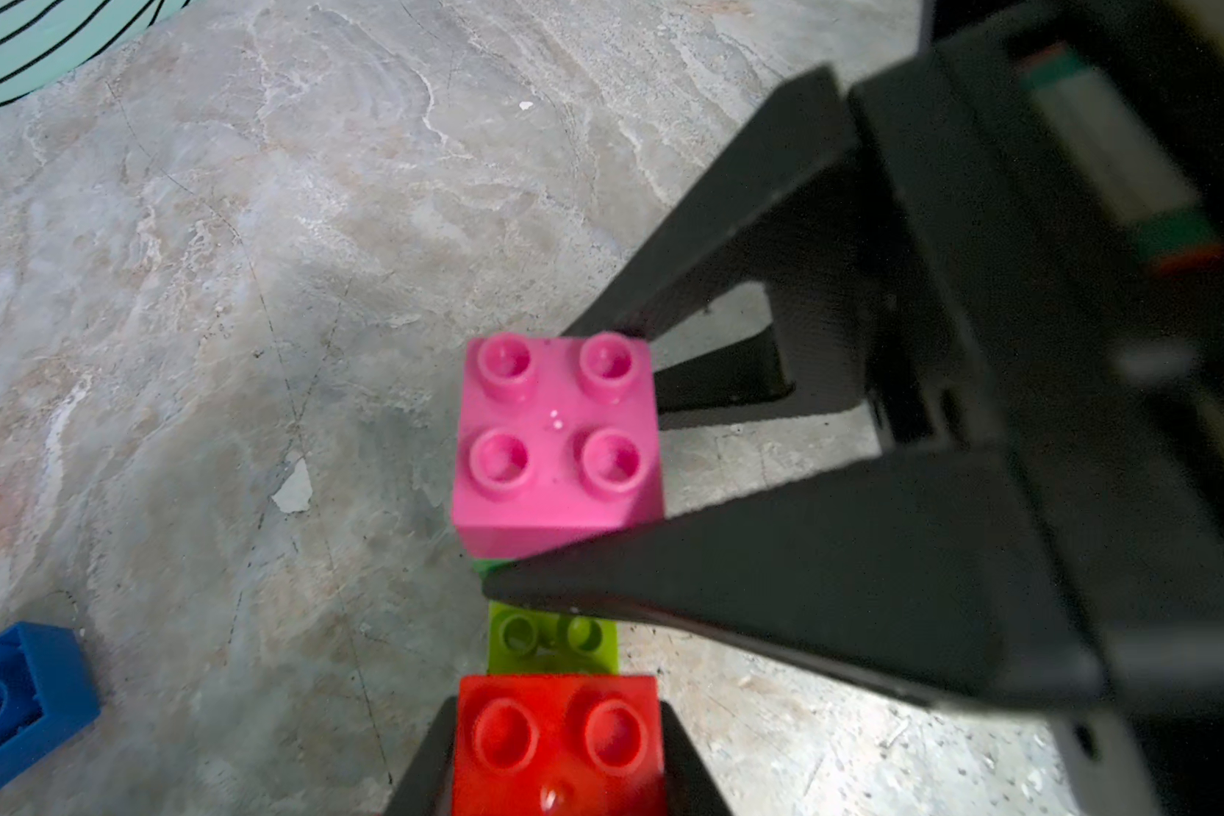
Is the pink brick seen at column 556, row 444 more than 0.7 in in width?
yes

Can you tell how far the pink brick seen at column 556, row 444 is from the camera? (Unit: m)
about 0.080 m

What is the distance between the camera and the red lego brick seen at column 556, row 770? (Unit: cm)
about 7.6 cm

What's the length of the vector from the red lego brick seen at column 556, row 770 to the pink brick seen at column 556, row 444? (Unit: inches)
about 1.8 in

